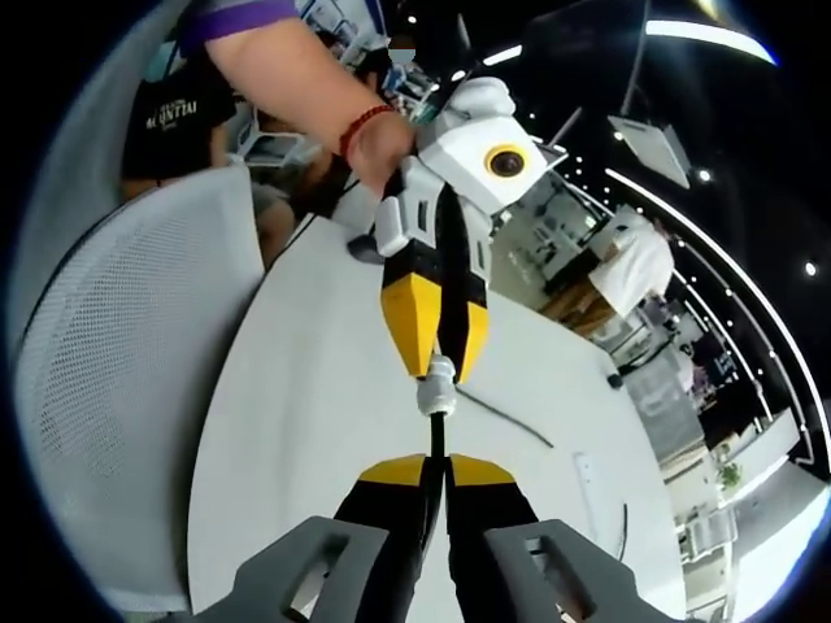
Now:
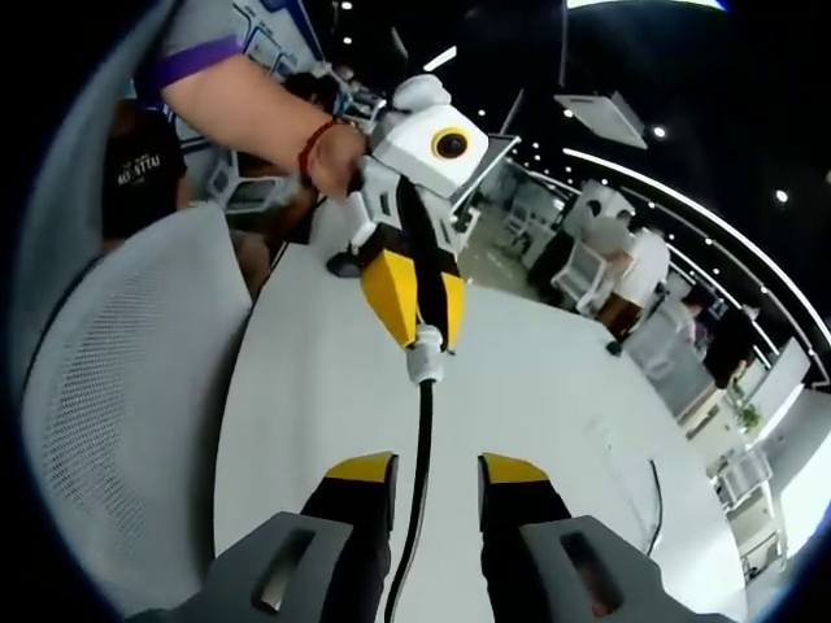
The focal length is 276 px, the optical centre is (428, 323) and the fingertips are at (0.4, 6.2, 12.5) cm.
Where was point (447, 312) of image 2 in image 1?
[465, 345]
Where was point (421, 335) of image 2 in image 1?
[435, 366]
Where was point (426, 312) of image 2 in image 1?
[444, 342]
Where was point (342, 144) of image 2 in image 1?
[387, 134]
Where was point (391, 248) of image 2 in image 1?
[420, 272]
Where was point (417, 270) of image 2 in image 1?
[443, 298]
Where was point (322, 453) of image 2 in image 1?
[311, 447]
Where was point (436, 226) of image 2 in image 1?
[473, 247]
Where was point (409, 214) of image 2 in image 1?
[446, 231]
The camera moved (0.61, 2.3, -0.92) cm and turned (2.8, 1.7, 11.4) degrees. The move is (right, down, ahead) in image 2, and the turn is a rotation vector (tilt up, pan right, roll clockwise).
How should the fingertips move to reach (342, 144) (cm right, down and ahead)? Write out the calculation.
Same point in image 1: (387, 134)
Lens distortion: too large to triangulate
Depth ≈ 18.1 cm
Right of the camera ≈ -6.9 cm
Down from the camera ≈ -14.4 cm
From the fingertips = (right, down, depth) - fingertips = (-6.9, -14.4, 18.1) - (0.4, 6.2, 12.5) = (-7.3, -20.6, 5.6) cm
If I closed now, would that point be between the fingertips? no
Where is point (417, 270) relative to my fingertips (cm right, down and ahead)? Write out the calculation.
Same point in image 1: (443, 298)
Lens distortion: small
With the camera's turn undone = (443, 298) rotated by (-2.8, -1.7, -11.4) degrees = (431, 310)
Parallax in y = 310 - 270 = 40 px
Pixels from centre = 310 - 323 = -13 px
Depth = (focal length × move down - pixels from centre × move ahead) / parallax = (276 × 2.3 - (-13) × (-0.92)) / 40 = (634.8 - 11.96) / 40 = 622.84 / 40 = 15.6 cm
Right of the camera = (x - centre x) × depth / focal length = (417 - 428) × 15.6 / 276 = -0.6 cm
Down from the camera = (y - centre y) × depth / focal length = (270 - 323) × 15.6 / 276 = -3.0 cm
From the fingertips = (right, down, depth) - fingertips = (-0.6, -3.0, 15.6) - (0.4, 6.2, 12.5) = (-1.0, -9.2, 3.1) cm
If I closed now, would that point be between the fingertips? no
